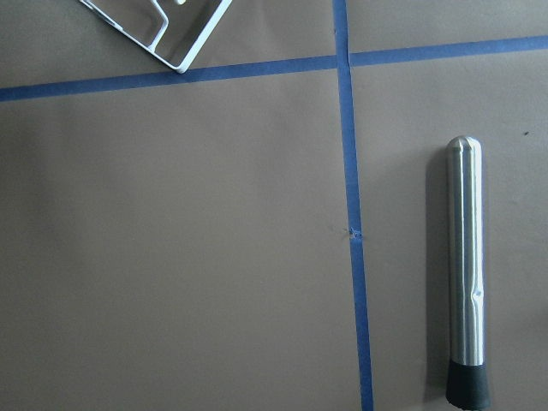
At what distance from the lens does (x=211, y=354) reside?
328mm

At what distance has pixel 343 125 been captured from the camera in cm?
30.8

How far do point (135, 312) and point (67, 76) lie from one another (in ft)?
0.634

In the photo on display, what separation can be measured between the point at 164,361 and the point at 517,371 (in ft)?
0.957

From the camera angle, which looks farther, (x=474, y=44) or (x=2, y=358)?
(x=2, y=358)

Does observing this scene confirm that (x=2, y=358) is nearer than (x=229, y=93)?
No

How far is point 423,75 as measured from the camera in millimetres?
303

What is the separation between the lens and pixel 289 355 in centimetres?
32.8

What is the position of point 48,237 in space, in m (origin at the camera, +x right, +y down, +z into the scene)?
(-0.181, 0.024, 0.319)

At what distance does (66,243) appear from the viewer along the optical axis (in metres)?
0.319

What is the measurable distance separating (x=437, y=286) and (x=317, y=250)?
10.2 cm

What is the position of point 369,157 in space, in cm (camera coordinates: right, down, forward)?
(7.4, -3.9, 31.0)

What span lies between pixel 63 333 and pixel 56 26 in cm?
24.3

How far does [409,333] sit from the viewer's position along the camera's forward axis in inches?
12.79

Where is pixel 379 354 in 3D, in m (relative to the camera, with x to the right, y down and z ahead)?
(0.086, 0.120, 0.327)

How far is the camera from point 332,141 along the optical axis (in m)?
0.309

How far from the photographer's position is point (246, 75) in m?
0.305

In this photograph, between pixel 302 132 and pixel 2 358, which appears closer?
pixel 302 132

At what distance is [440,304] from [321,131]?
16.9cm

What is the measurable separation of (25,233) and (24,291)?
4.8 cm

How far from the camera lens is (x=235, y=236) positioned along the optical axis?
1.042 feet
